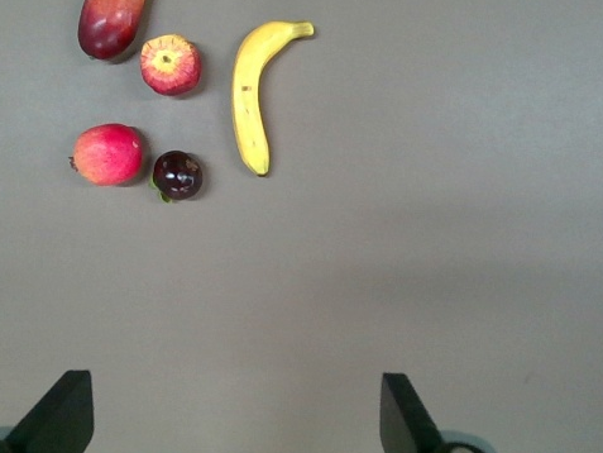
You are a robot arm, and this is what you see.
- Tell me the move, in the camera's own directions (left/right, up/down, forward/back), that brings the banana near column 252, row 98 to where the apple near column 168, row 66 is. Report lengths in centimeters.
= 9.4 to the left, then 3.0 up, then 2.8 back
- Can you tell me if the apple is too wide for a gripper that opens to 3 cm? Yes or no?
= Yes.
